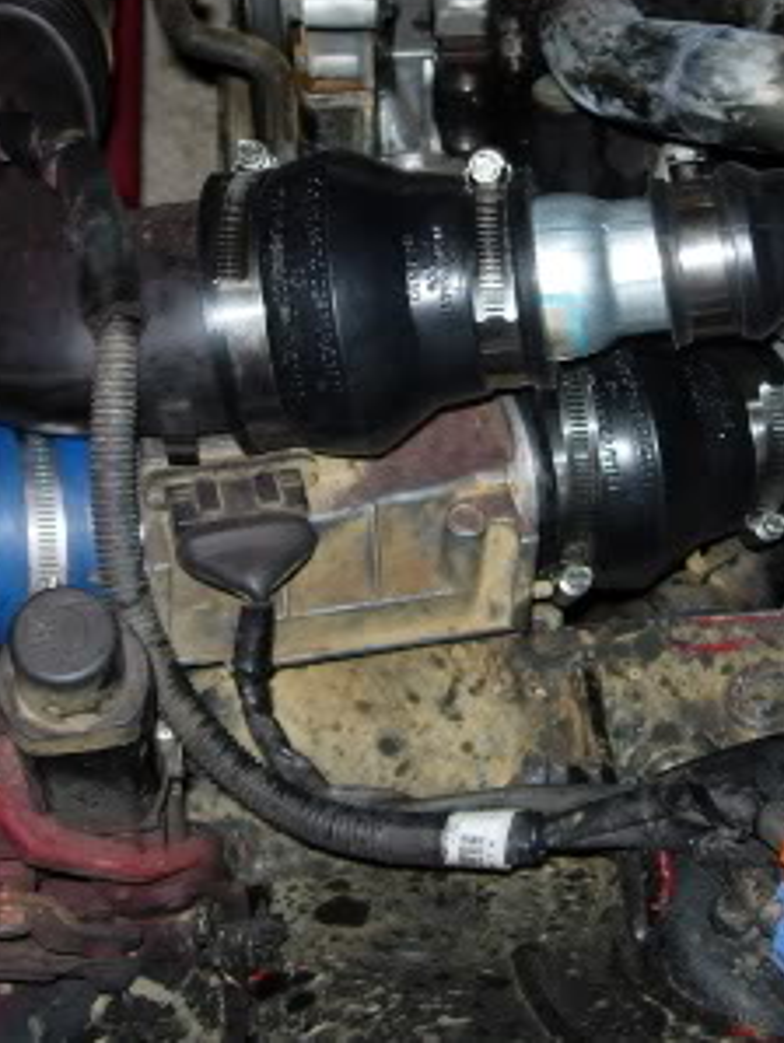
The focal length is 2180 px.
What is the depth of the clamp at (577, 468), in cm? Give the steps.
Opposite edges: (575, 367), (575, 598)
Physical span: about 8.8 cm
Apparent span = 598 - 367 = 231 px
Depth = focal length * physical span / apparent span = 2180 * 8.8 / 231 = 83.0 cm
